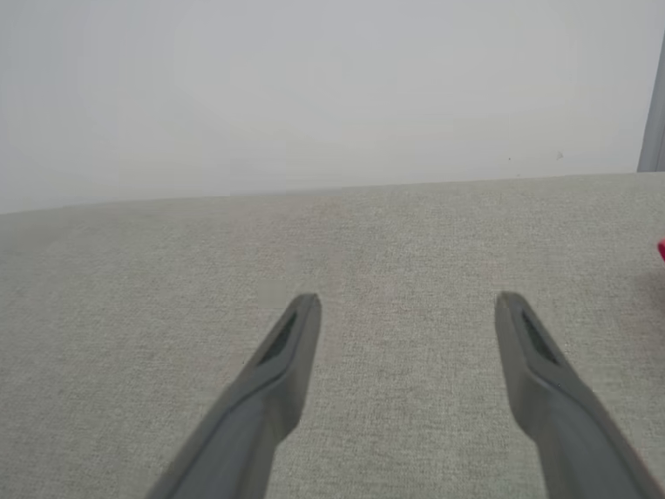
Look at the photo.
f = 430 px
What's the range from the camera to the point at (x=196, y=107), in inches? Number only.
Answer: 24
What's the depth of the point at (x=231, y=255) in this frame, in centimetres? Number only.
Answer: 34
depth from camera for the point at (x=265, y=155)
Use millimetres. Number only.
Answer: 618
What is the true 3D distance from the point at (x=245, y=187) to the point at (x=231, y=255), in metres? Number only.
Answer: 0.33
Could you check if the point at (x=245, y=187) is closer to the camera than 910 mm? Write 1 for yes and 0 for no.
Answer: 1
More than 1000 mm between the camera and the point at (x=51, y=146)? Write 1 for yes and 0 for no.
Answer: 0
